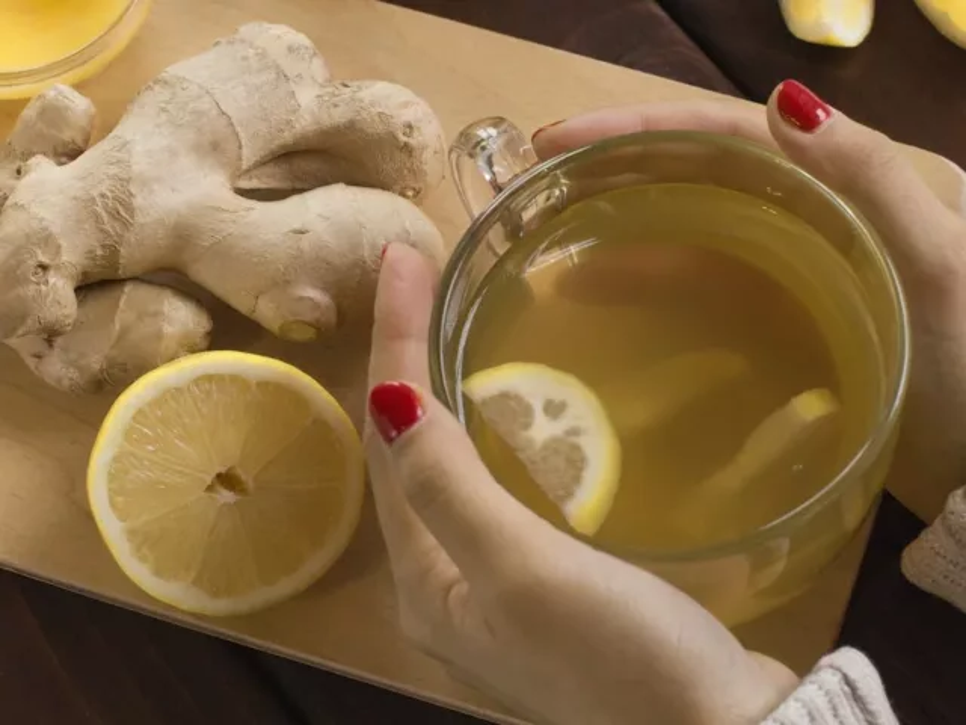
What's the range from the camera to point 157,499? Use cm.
43.3 cm
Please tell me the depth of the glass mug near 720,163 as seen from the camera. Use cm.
41.9 cm
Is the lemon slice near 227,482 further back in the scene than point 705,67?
no
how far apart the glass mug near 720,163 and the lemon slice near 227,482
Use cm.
13.8 cm
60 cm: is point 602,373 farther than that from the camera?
no
